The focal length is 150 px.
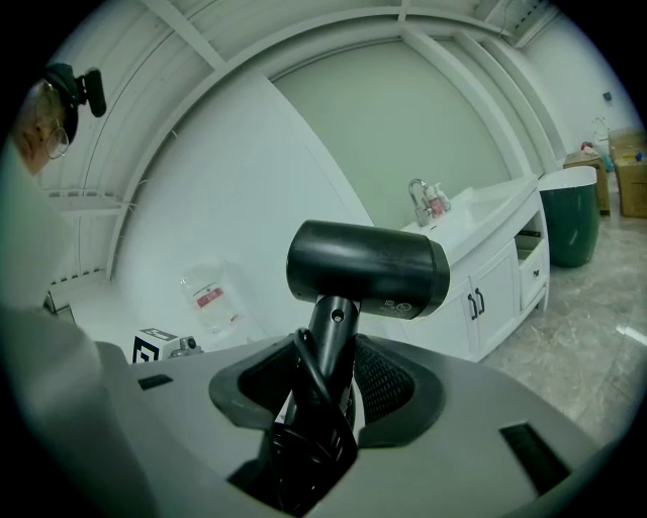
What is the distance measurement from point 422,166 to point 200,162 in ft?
5.67

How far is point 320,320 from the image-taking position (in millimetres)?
104

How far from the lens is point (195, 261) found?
1.06 metres

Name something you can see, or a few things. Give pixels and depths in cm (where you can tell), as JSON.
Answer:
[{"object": "bundled cord", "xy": [304, 446]}, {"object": "black hair dryer", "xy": [369, 266], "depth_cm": 10.4}]

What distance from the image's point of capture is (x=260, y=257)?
98.4cm

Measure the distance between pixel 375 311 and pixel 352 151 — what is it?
45.85 inches

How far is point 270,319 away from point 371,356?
1139 mm

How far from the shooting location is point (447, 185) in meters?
0.91

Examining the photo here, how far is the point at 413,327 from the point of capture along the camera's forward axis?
45.0cm

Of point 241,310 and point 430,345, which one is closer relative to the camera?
point 430,345

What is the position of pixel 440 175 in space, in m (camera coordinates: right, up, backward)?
(0.867, 0.633, -0.906)

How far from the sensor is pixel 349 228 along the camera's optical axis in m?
0.12

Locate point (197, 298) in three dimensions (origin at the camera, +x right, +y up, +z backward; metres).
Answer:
(-0.837, -0.260, -0.813)

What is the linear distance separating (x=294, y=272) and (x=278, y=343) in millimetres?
51

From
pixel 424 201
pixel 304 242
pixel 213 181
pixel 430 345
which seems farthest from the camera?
pixel 213 181

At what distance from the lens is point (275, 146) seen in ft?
2.76

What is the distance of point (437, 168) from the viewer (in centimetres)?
89.9
